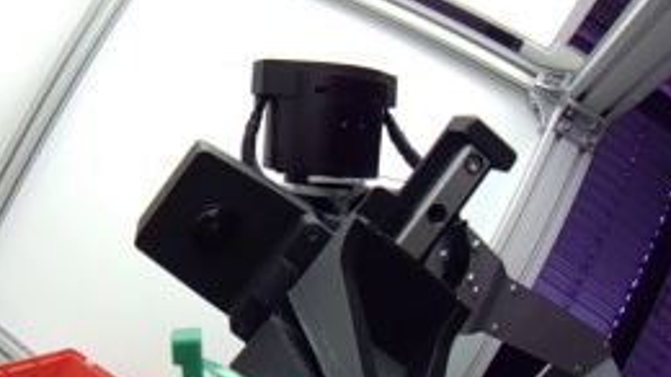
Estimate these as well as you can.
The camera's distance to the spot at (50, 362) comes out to 627 mm.
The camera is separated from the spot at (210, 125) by 860 mm.
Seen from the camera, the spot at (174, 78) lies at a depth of 877 mm.
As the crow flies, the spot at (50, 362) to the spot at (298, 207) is 573 mm.
